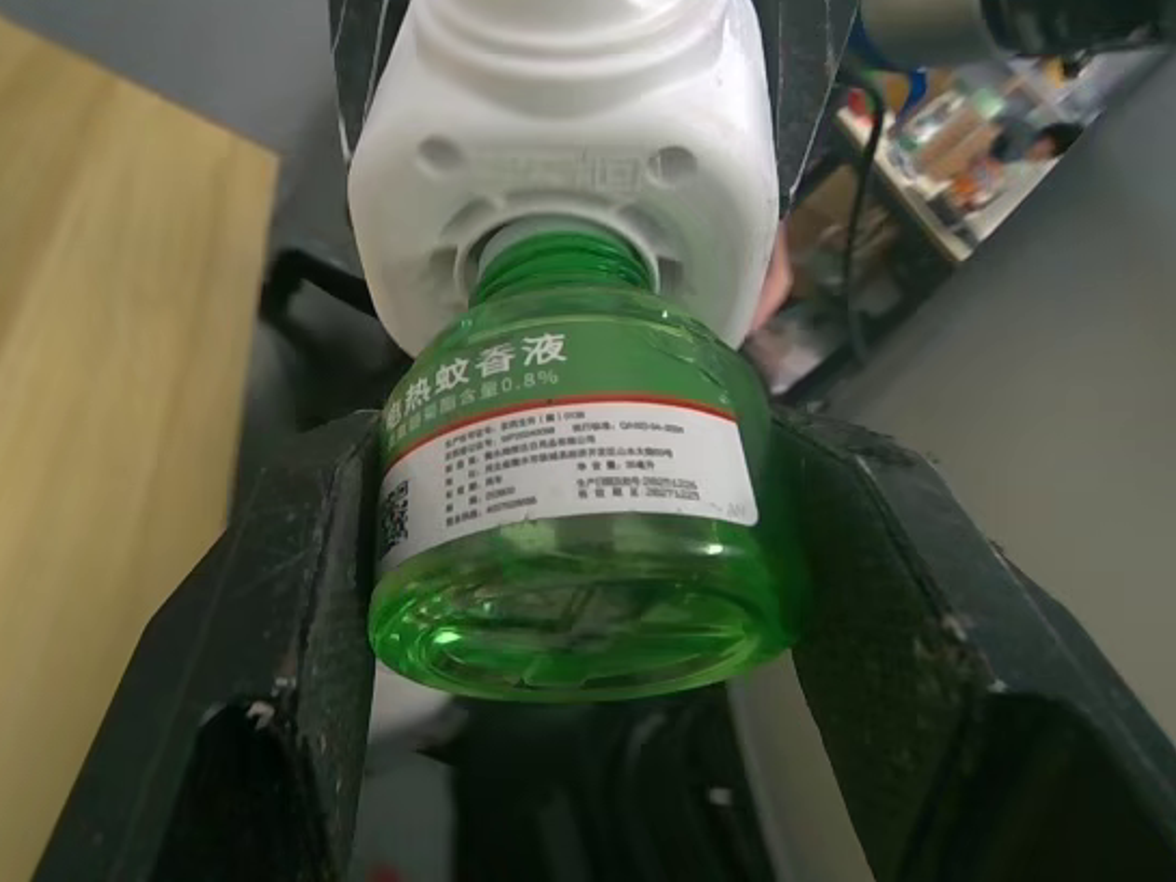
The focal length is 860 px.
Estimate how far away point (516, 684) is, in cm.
8.9
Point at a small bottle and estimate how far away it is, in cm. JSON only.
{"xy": [585, 546], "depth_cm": 6.5}
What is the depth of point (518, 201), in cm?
9.5
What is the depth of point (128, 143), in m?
0.492
